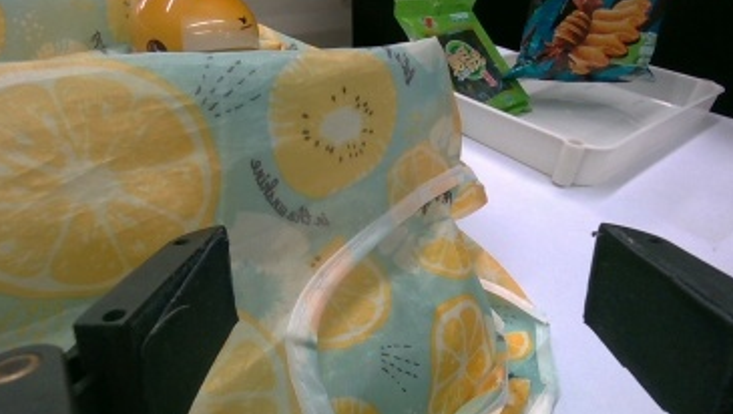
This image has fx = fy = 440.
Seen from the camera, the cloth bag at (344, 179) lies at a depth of 0.146 m.
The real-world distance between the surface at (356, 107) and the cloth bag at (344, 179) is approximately 0.024 m.
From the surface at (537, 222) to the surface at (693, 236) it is 0.115 m.
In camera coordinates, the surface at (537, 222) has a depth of 0.313 m.
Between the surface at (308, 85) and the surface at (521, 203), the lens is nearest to the surface at (308, 85).
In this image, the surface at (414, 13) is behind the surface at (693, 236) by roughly 0.148 m.
